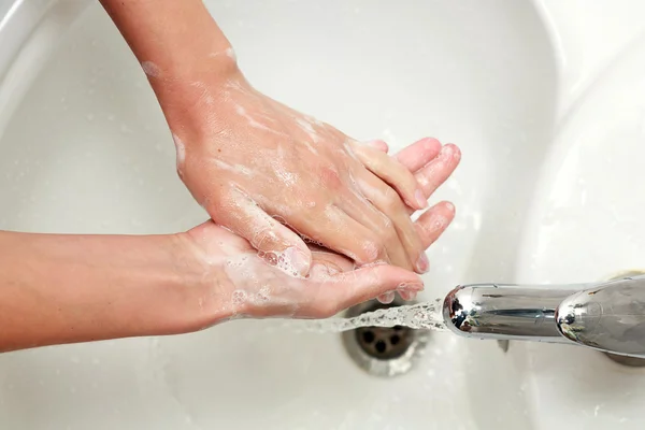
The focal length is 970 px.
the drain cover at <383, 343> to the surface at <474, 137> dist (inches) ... 7.1
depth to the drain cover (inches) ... 30.8
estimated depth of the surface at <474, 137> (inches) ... 29.8
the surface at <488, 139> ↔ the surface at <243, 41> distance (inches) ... 8.0
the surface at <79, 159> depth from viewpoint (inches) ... 27.9
